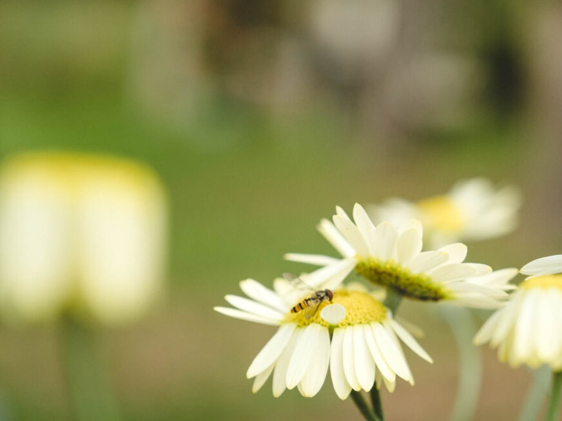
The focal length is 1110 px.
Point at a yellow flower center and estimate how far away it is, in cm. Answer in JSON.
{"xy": [352, 306], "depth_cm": 17.4}
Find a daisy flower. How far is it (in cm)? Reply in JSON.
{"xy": [405, 262], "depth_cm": 17.6}
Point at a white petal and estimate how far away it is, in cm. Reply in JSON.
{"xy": [338, 364], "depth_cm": 16.7}
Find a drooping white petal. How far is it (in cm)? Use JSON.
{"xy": [552, 264], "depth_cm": 17.1}
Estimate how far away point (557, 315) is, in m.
0.163
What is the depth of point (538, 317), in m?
0.164
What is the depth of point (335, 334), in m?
0.170
